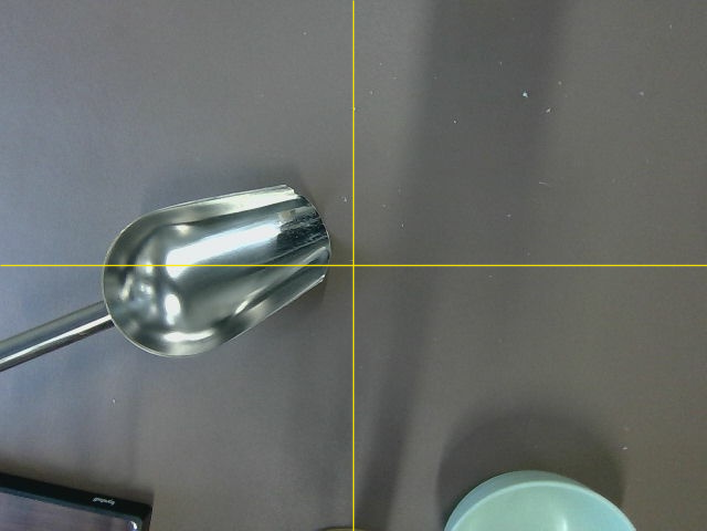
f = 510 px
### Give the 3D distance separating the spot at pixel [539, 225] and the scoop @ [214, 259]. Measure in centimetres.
22.3 cm

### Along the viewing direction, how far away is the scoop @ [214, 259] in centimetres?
33.2 cm

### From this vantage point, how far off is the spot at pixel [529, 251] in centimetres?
35.8 cm

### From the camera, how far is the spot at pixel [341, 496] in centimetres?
37.1 cm

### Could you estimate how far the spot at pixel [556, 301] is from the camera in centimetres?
35.9 cm

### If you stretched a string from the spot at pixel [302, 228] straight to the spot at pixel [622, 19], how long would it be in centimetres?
26.0 cm

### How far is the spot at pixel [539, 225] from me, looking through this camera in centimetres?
35.6 cm

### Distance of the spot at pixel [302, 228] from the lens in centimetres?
34.7 cm

